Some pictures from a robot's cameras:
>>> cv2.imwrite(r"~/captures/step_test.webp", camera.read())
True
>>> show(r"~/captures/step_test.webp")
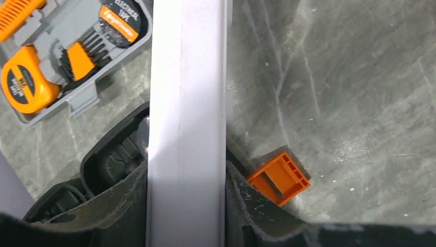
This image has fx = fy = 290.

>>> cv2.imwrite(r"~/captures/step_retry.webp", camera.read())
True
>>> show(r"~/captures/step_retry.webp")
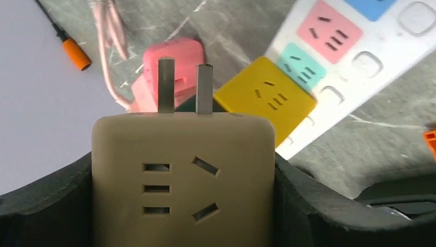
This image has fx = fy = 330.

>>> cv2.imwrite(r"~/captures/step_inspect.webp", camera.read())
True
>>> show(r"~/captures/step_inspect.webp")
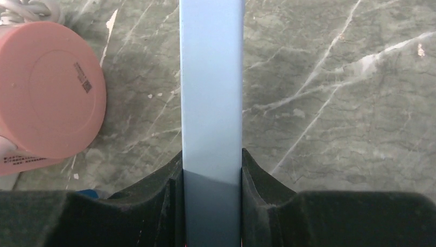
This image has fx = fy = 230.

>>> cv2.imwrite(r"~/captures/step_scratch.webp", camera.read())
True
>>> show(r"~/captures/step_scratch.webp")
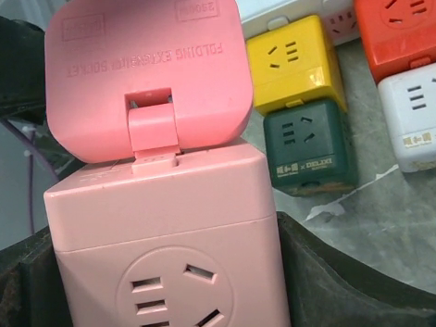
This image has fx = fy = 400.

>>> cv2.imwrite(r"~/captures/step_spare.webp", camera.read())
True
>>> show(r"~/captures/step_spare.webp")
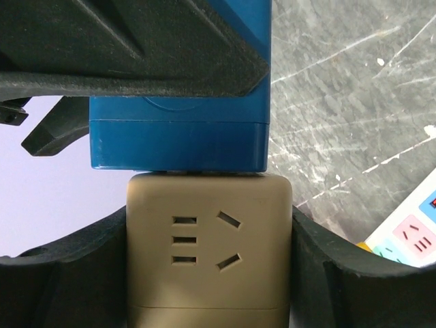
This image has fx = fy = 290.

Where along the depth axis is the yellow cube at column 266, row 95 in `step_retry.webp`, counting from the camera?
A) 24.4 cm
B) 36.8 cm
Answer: A
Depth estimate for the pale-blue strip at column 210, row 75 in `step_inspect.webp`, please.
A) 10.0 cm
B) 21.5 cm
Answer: A
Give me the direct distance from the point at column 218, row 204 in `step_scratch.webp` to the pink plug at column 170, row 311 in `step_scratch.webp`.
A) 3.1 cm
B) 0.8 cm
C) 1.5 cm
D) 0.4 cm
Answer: A
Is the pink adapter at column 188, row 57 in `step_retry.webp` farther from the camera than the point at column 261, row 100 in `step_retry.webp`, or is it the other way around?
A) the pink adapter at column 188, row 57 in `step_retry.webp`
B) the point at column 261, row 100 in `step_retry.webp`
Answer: A
